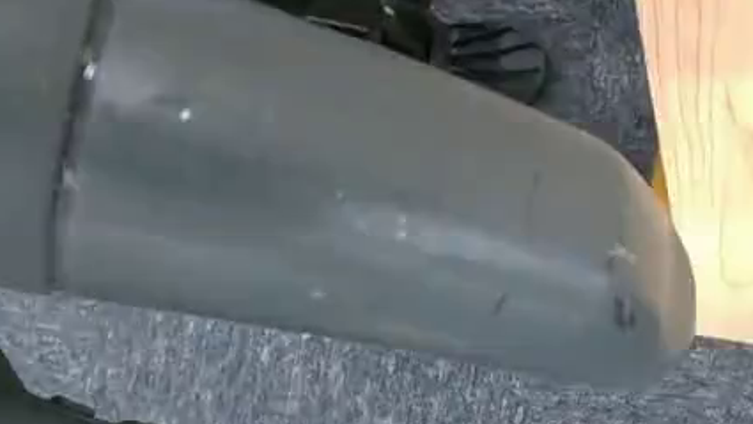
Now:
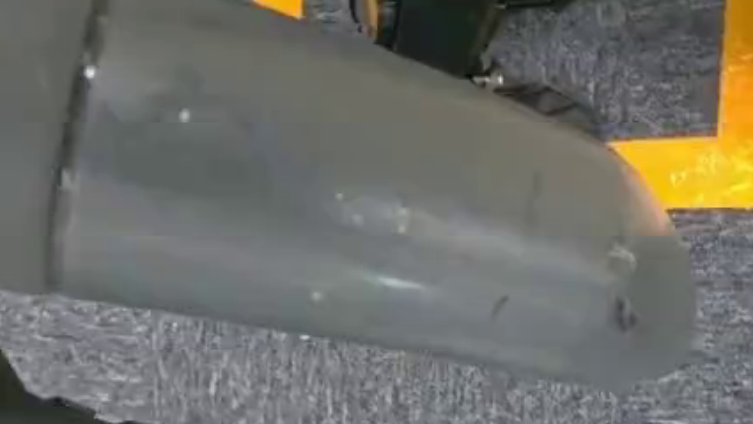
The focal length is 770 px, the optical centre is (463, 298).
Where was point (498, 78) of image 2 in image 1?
hidden
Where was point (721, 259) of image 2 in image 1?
[623, 390]
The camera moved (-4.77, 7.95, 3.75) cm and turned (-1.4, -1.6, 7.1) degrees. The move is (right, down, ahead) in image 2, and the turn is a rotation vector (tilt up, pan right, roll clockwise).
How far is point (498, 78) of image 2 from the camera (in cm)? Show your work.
In image 1: hidden, so can't triangulate
Depth ≈ 71.6 cm
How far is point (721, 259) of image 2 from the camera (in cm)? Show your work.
In image 1: (623, 390)
Lens distortion: small
Corrected for the turn = (623, 390) rotated by (1.4, 1.6, -7.1) degrees = (654, 350)
Parallax in y = 350 − 259 = 91 px
Pixels from centre = 350 − 298 = 52 px
Depth = (focal length × move down − pixels from centre × move ahead) ÷ parallax = (770 × 7.95 − 52 × 3.75) ÷ 91 = (6121.5 − 195) ÷ 91 = 5926.5 ÷ 91 = 65.1 cm
